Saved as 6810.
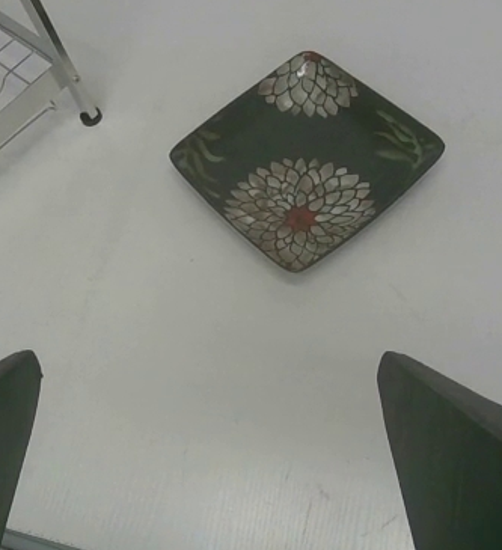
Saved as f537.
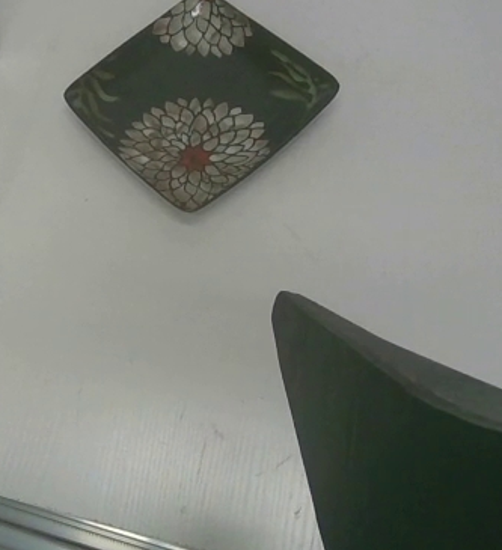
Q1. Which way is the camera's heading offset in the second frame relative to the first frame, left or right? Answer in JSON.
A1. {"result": "right"}

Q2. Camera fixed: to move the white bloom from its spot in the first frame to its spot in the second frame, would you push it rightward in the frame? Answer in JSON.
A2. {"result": "no"}

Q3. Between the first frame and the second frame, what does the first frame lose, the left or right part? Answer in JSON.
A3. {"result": "right"}

